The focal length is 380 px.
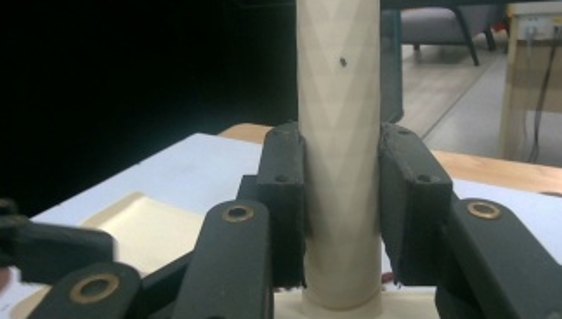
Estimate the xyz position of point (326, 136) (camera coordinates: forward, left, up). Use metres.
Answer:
(0.091, -0.011, 0.006)

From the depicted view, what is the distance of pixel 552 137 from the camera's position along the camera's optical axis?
5.766 feet

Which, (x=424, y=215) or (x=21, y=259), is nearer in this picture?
(x=424, y=215)

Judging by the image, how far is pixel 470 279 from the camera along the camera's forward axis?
6.3 cm

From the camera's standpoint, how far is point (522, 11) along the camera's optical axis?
1.238 m

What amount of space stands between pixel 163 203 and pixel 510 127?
1438 mm

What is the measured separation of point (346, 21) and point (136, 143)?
40.97 inches

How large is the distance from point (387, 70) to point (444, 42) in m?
1.713

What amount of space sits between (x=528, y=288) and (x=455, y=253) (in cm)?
1.9

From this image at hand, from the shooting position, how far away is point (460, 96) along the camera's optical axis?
2.513 metres

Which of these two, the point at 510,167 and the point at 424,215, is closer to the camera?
the point at 424,215

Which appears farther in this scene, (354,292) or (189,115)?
(189,115)

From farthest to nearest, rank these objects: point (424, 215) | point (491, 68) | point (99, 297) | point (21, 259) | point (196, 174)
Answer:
point (491, 68) → point (196, 174) → point (21, 259) → point (424, 215) → point (99, 297)

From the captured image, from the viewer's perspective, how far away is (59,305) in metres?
0.055

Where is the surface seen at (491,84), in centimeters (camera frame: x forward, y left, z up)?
(265.7, -155.3, 55.7)

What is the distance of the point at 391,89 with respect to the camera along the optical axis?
6.494ft

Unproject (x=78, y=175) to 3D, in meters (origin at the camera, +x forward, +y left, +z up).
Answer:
(0.920, 0.472, -0.038)

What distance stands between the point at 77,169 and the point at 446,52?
3644 mm

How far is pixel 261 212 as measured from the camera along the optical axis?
74mm

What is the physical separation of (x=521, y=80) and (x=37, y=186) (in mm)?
1530

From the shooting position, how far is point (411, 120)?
89.19 inches

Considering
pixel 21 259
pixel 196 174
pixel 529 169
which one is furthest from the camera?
pixel 196 174

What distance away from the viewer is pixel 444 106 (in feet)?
7.814
